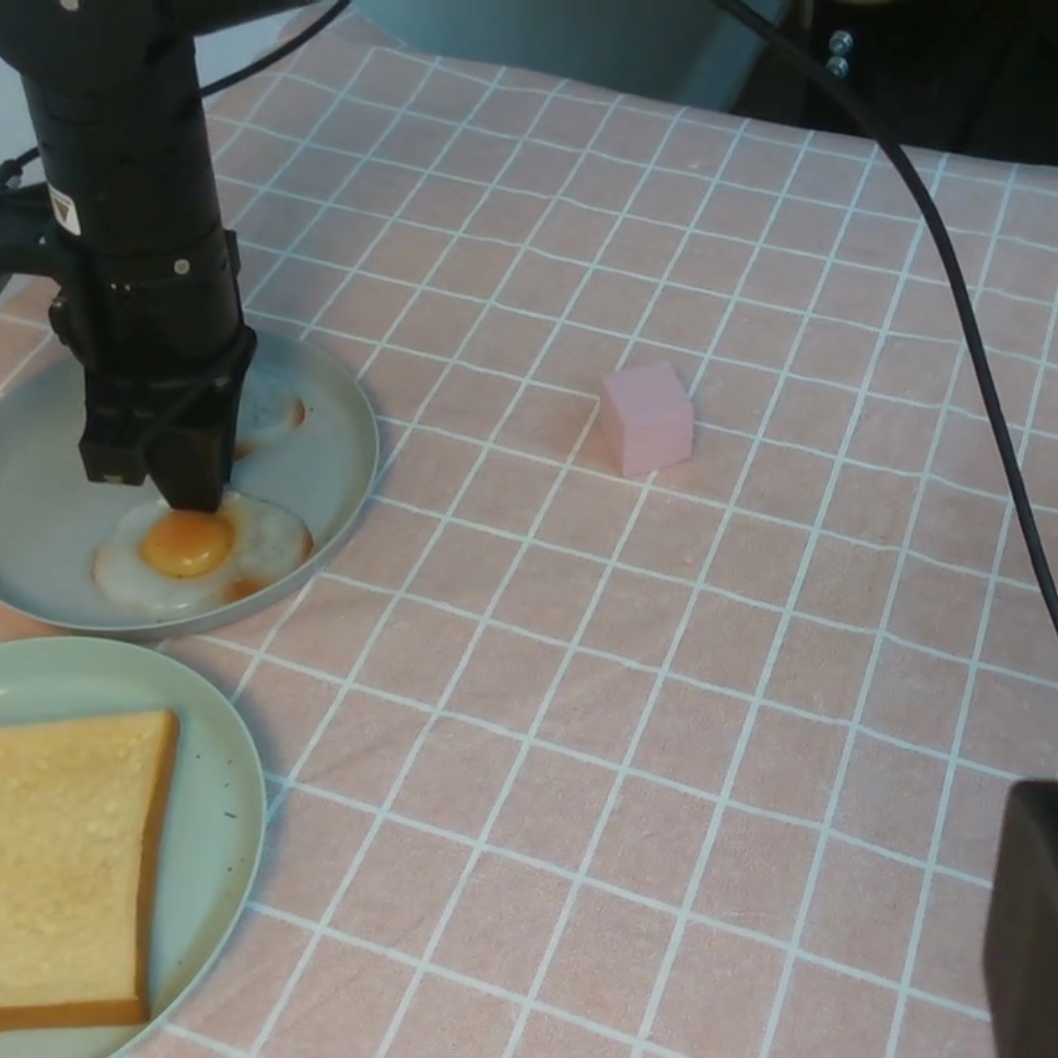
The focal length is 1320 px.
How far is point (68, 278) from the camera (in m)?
0.49
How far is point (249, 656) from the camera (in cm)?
56.8
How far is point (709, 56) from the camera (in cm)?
175.1
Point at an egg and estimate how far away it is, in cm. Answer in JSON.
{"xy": [184, 560], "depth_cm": 59.2}
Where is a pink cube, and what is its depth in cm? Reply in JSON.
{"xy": [647, 416], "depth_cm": 62.1}
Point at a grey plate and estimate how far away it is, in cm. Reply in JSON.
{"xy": [27, 512], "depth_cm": 61.9}
